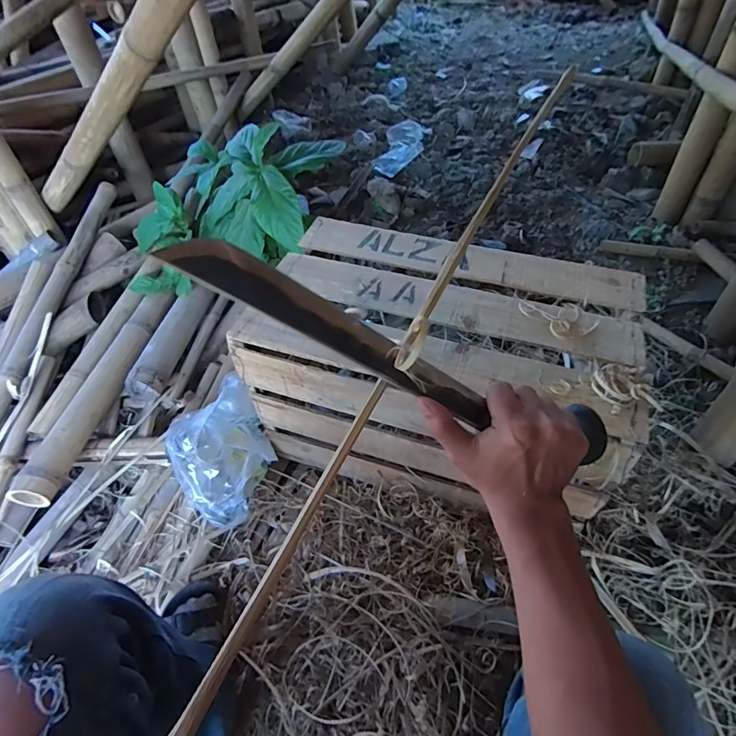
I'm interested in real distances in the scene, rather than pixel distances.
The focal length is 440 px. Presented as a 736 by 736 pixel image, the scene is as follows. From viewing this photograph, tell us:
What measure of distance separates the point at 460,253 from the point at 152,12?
2.205 feet

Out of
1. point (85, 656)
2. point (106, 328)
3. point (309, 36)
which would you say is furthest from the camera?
point (309, 36)

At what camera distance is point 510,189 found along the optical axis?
5.109 ft

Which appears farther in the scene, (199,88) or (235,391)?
(199,88)

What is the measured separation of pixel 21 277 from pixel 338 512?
0.991m

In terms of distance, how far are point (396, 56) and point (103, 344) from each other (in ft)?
7.643

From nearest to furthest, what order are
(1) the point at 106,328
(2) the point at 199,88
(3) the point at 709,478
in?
1. (3) the point at 709,478
2. (1) the point at 106,328
3. (2) the point at 199,88

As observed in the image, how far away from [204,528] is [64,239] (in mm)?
930

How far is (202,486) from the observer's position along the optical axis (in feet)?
2.674

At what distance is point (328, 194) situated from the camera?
1623 mm

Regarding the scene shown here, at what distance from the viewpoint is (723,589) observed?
64.1 cm

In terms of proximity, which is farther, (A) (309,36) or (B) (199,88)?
(B) (199,88)

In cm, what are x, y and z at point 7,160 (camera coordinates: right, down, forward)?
(-87.9, -50.5, 106.8)

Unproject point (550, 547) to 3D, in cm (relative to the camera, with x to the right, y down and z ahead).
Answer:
(13.4, 13.2, 32.2)

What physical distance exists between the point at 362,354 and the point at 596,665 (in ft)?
0.828

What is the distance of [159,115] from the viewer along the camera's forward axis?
1.700 metres

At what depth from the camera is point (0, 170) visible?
107.6cm

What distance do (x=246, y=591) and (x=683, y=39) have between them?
248.6 cm

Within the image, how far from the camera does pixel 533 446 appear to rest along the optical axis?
12.78 inches

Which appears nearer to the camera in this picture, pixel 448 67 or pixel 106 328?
pixel 106 328

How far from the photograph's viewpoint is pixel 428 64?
243.2cm

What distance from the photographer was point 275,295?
1.022 ft

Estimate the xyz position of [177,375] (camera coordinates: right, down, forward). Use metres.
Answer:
(-0.437, 0.018, 1.005)
